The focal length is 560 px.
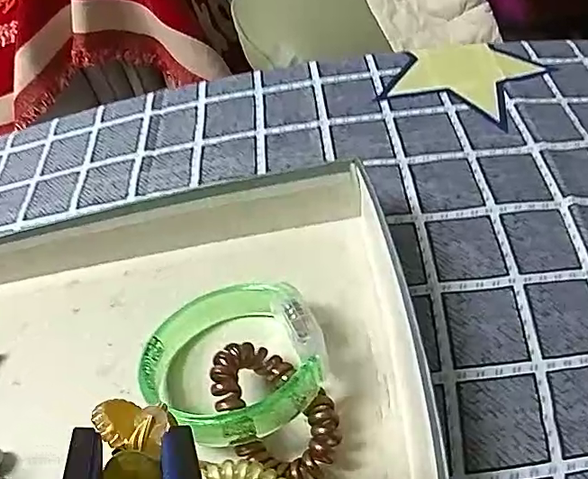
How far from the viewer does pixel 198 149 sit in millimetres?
335

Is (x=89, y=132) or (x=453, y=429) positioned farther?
(x=89, y=132)

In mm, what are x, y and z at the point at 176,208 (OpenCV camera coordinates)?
(-55, -15, 260)

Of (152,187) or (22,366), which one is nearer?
(22,366)

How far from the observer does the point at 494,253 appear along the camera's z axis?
248 mm

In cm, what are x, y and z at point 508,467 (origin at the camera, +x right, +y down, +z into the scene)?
(8.4, 7.8, 18.2)

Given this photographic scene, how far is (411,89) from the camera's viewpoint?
0.34 meters

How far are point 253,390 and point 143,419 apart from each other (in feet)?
0.30

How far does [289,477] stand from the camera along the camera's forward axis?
0.18 meters

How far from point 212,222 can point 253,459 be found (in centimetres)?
12.3

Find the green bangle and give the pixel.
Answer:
[242, 426]

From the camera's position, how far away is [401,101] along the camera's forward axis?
338mm

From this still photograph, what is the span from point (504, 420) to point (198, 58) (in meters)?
0.76

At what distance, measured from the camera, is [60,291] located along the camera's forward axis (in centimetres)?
26.8

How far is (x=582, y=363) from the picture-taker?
0.670 feet

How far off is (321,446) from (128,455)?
0.09 metres

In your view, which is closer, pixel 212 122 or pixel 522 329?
pixel 522 329

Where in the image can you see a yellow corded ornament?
(129,475)

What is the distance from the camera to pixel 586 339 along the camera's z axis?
8.33 inches
